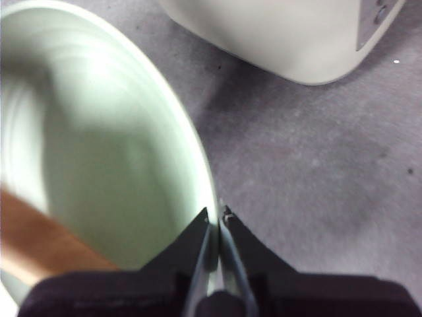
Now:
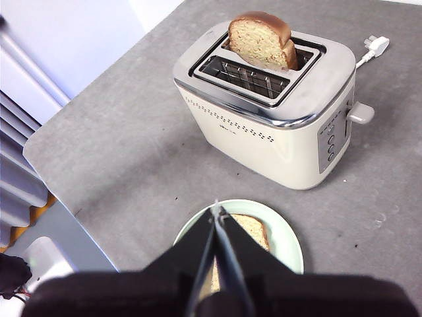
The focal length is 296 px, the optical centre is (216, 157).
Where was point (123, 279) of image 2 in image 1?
on the gripper
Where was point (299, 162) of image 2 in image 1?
[320, 29]
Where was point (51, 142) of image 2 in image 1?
out of view
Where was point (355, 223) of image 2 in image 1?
[410, 134]
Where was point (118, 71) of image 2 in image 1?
out of view
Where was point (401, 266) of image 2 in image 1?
out of view
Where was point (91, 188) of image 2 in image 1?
hidden
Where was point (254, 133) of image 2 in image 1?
out of view
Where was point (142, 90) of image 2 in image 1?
out of view
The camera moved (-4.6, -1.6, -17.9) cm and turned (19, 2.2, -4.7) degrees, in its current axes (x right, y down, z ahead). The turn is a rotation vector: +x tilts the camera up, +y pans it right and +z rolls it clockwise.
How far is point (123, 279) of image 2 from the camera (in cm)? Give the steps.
Same point in image 1: it moves with the camera, so can't triangulate
Estimated depth: about 5.6 cm
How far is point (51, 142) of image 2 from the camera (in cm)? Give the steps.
Same point in image 1: out of view, so can't triangulate
Estimated depth: about 75.6 cm
